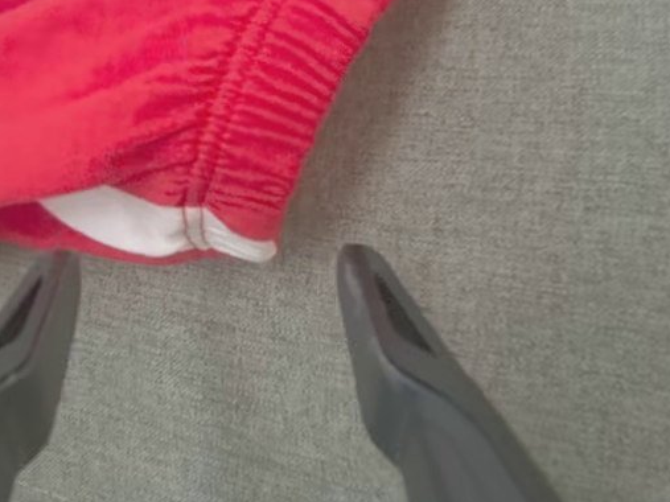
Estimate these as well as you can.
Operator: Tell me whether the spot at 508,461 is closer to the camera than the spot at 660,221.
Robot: Yes.
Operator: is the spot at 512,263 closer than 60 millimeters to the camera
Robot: No.
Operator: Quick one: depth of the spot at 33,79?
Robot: 149 millimeters.
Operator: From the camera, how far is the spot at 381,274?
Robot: 106 millimeters.
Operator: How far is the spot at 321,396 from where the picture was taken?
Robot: 138 millimeters.
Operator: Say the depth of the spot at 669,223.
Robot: 134 millimeters.
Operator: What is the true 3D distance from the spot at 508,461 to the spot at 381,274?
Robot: 39 millimeters.
